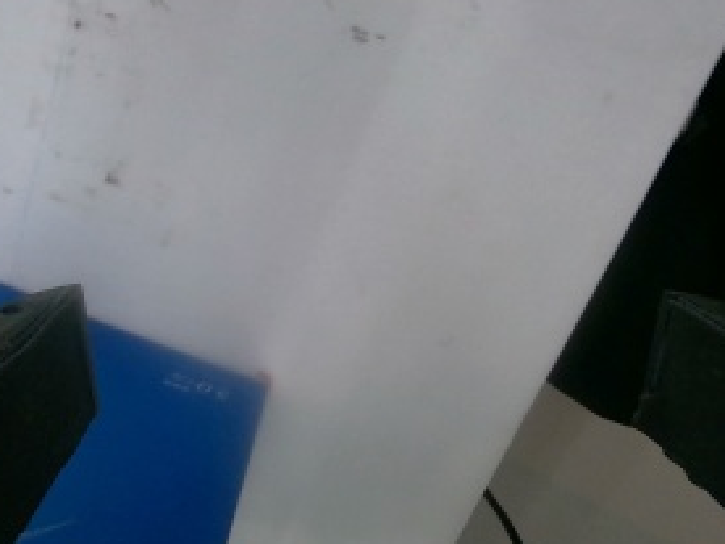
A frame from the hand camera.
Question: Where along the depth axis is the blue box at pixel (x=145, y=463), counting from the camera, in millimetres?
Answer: 227 millimetres

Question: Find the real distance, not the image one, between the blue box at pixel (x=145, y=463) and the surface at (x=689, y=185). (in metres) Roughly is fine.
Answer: 0.38 metres

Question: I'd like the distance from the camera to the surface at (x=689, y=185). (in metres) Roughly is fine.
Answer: 0.41 metres

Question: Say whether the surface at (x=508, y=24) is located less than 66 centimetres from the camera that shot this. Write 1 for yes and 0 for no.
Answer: 1

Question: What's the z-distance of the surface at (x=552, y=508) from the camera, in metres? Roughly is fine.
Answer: 1.13 metres

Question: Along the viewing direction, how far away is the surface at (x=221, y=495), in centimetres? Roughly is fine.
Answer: 23 centimetres

